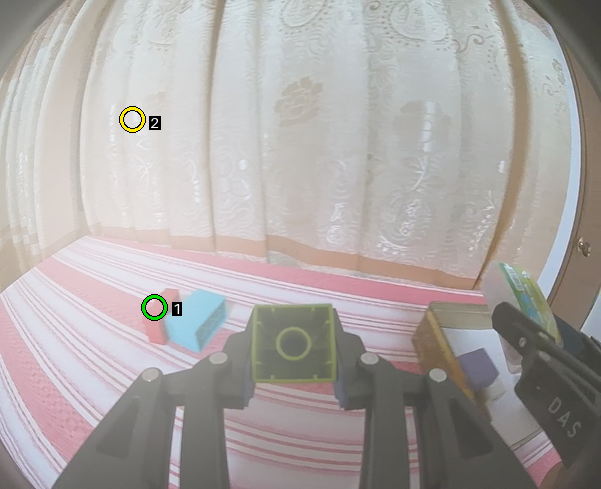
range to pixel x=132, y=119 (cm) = 28.4
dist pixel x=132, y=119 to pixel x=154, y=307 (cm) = 34.7
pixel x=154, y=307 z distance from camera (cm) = 20.2
